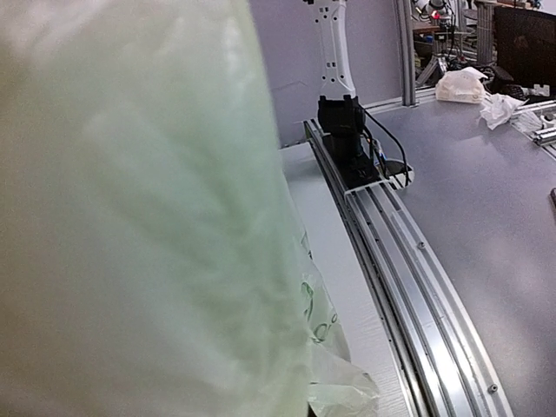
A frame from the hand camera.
I'd like the distance from the camera to the point at 345,176. Answer in millimeters. about 582 millimeters
Is distance camera to the point at 382,150 smaller than 940 millimeters? (yes/no) yes
Which one is more distant from the lens: the point at 369,283 or the point at 484,148? the point at 484,148
Can you tell how far the point at 392,263 is from the camera in millimeters? about 416 millimeters
Estimate depth: the point at 463,221. Answer in millimeters. about 426 millimeters
What distance is the point at 429,270 from the camera at in millimeters? about 385 millimeters
If you stretched a string from the point at 429,270 straight to the point at 382,150, how long would it be in millimeters? about 315 millimeters
